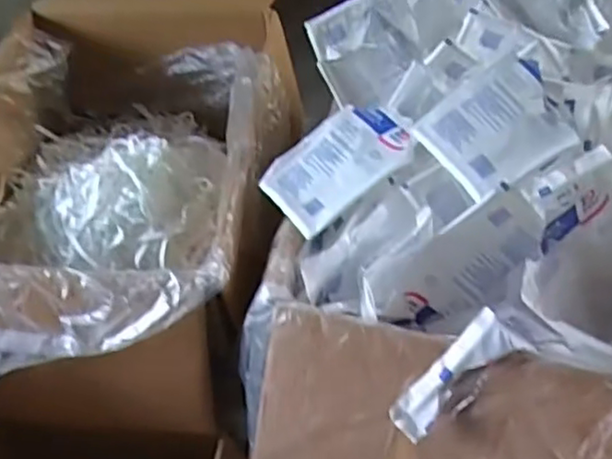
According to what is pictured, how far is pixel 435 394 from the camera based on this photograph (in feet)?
1.848

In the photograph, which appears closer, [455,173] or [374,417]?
[374,417]

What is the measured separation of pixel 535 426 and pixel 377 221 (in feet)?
0.814

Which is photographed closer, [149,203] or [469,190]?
[469,190]

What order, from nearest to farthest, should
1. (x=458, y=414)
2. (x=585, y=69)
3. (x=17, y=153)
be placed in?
(x=458, y=414)
(x=585, y=69)
(x=17, y=153)

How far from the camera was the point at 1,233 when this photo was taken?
2.853 feet

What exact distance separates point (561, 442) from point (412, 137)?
0.337 meters

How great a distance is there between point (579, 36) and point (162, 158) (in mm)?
541

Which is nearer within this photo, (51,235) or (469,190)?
(469,190)

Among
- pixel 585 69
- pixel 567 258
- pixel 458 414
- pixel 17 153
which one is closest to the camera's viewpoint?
pixel 458 414

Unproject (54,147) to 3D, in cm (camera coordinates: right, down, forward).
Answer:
(-41.4, -13.6, 106.8)

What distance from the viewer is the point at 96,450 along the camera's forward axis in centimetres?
95.2

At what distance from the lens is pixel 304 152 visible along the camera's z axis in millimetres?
755

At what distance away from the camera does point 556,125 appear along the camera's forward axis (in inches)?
25.81

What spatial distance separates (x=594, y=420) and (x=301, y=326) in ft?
0.882

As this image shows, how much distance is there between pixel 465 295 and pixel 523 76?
24.3 centimetres

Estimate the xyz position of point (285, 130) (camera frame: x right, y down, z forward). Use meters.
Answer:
(-0.028, -0.135, 0.873)

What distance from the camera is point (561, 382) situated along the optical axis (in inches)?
21.66

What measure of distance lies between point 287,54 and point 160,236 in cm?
42.7

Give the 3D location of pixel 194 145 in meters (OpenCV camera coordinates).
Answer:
(-0.181, -0.137, 1.044)

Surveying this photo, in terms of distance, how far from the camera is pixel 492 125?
665 millimetres

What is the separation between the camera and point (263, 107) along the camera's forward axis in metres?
0.864

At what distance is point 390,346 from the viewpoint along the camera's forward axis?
0.585 m
